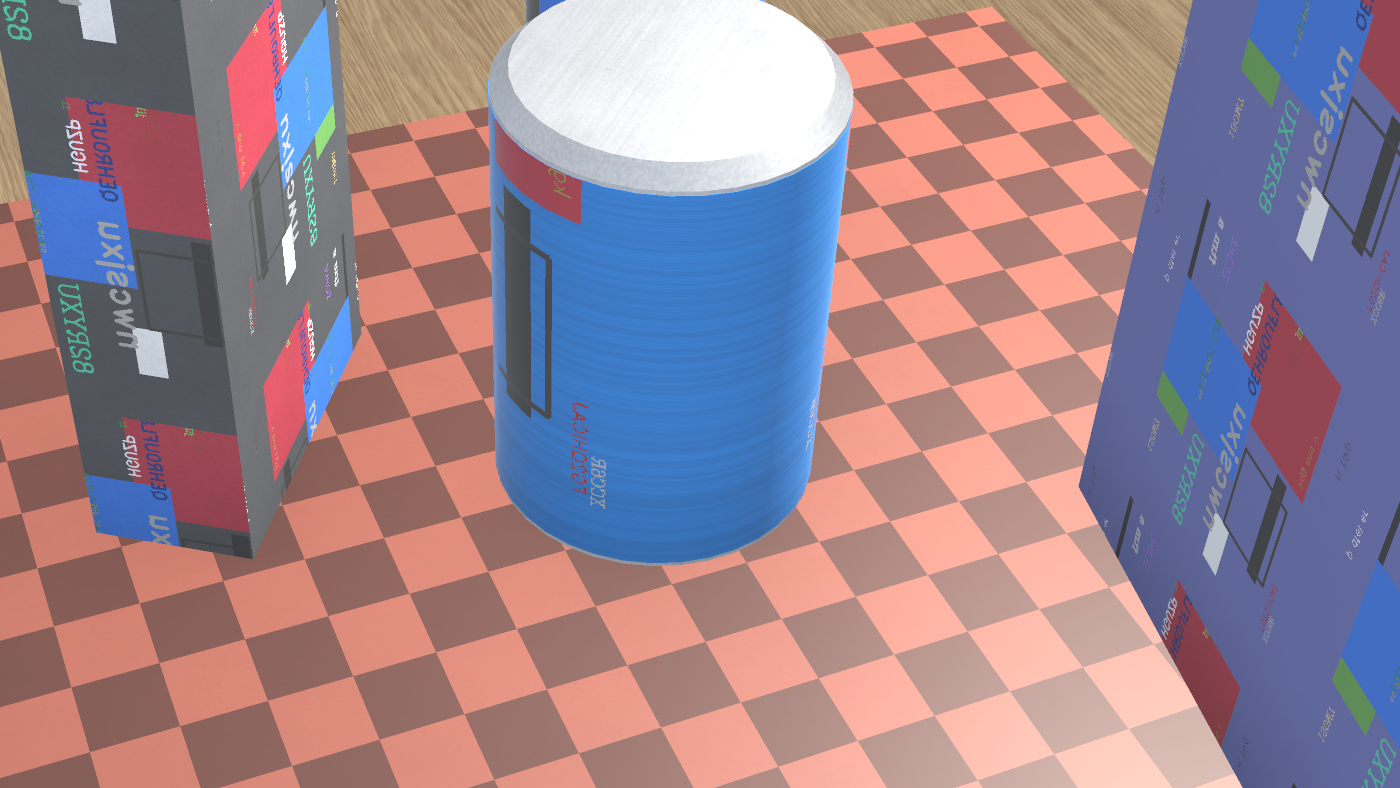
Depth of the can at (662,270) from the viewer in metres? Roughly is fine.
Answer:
I'd estimate 0.41 meters.
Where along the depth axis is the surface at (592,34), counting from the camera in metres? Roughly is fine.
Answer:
It's about 0.43 meters away.
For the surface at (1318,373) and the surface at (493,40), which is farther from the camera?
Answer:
The surface at (493,40) is further away.
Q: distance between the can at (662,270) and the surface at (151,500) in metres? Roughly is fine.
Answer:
They're about 0.13 meters apart.
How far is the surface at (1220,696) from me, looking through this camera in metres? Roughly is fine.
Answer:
Around 0.43 meters.
